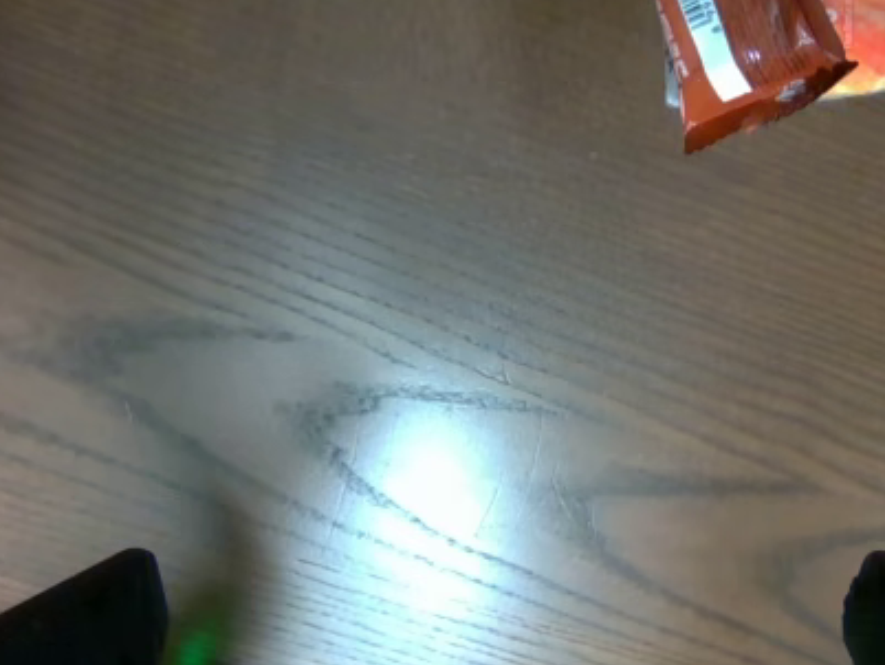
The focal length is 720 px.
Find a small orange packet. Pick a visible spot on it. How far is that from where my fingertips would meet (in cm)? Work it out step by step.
Where the fingertips would meet: at (495, 591), depth ≈ 9.5 cm
Small orange packet: at (758, 60), depth ≈ 20.1 cm
Forward = object depth − fingertip depth = 20.1 − 9.5 = 10.6 cm
Right of the fingertips ≈ 7.3 cm
Down from the fingertips ≈ -11.2 cm
Total distance = √(forward² + right² + down²) = √(10.6² + 7.3² + (-11.2)²) = 17.1 cm
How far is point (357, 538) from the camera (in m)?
0.31
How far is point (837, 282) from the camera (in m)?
0.27
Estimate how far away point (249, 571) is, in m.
0.31
